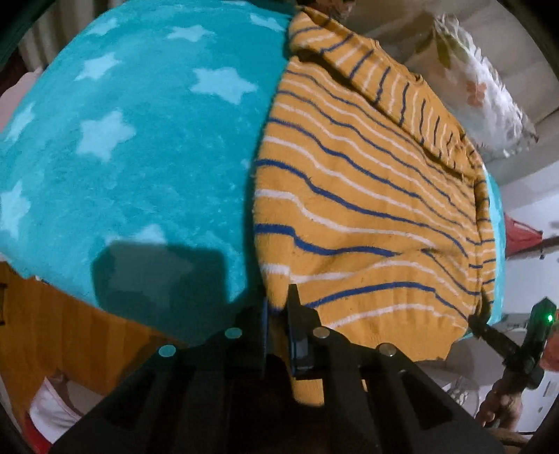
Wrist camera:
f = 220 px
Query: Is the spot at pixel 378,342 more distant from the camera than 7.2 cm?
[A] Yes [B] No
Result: A
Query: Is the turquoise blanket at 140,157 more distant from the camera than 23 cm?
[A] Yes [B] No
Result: B
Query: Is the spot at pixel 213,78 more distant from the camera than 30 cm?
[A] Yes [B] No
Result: B
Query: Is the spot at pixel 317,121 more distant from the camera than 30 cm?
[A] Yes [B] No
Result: B
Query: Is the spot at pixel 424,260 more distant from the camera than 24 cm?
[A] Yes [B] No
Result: B
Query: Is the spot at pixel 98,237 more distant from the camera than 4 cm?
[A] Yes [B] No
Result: A
